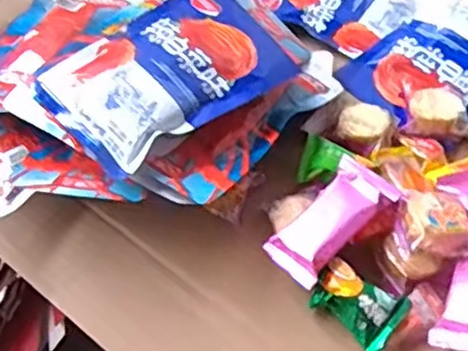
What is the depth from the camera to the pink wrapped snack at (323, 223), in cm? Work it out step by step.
Opposite edges: (376, 173), (286, 272)
True size across the view ~ 9.1 cm
Size in pixels = sqrt((376 - 286)**2 + (272 - 173)**2) = 134 px
Focal length ~ 670 px
Distance from the camera = focal length * true size / size in pixels = 670 * 9.1 / 134 = 45.5 cm
